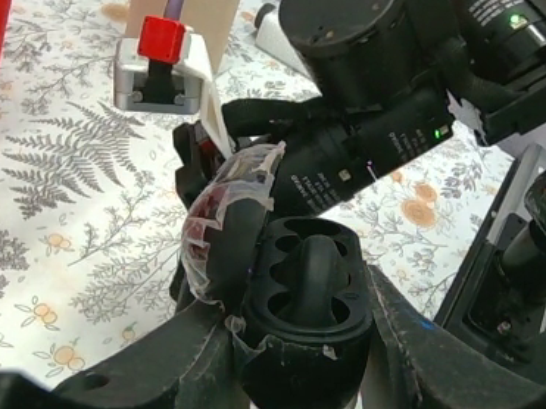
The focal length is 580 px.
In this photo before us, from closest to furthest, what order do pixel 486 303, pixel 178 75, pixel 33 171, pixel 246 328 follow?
pixel 246 328 < pixel 178 75 < pixel 33 171 < pixel 486 303

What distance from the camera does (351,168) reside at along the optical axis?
0.305 m

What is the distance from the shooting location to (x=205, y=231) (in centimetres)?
11.4

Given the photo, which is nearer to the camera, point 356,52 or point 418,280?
point 356,52

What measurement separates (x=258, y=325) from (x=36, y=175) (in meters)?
0.413

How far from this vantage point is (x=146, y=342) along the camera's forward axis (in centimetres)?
9.0

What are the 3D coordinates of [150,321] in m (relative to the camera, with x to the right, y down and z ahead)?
(-0.085, 0.082, 0.412)

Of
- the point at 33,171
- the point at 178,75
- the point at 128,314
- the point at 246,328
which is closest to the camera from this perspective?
the point at 246,328

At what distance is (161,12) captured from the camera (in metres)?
0.565

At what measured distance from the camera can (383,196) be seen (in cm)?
60.0

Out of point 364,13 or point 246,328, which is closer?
point 246,328

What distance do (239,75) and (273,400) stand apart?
59.4cm

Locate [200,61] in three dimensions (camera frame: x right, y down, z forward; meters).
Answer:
(-0.033, -0.067, 0.273)

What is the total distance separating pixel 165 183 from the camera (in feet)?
1.668

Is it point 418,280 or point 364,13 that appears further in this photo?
point 418,280

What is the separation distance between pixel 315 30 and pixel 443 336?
0.603ft

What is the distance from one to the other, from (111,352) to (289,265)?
30.8 centimetres

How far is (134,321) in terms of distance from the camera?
40.8cm

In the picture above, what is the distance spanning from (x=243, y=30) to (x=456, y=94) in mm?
495

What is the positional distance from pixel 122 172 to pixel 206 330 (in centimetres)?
42.2

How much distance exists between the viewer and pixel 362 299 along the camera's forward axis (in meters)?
0.111

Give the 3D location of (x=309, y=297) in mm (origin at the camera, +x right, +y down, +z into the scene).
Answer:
(7, 17, 103)

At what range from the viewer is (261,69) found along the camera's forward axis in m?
0.686
